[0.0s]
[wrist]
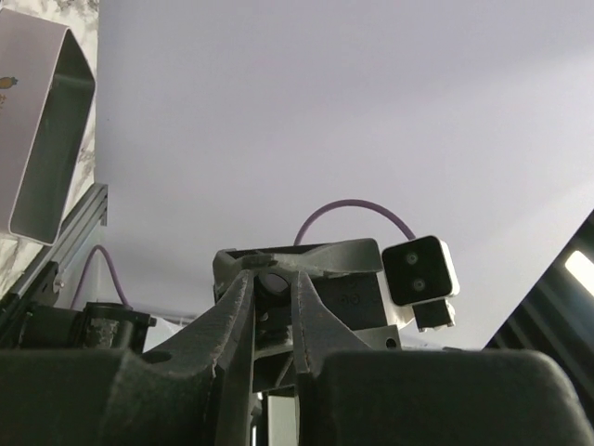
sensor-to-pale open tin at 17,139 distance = 321 millimetres.
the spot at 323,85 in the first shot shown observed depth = 661 millimetres.
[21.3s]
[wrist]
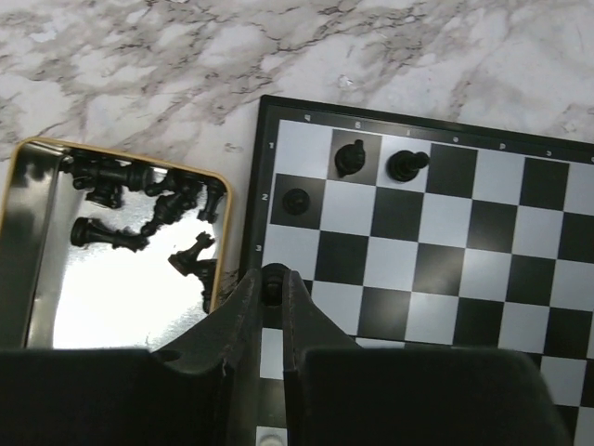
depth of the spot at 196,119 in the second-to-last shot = 679 millimetres.
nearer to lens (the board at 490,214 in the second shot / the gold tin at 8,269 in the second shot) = The gold tin.
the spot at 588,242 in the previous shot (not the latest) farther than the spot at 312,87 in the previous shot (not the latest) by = 1240 millimetres.
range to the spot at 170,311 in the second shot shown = 260 millimetres.
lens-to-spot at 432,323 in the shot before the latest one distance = 271 millimetres.
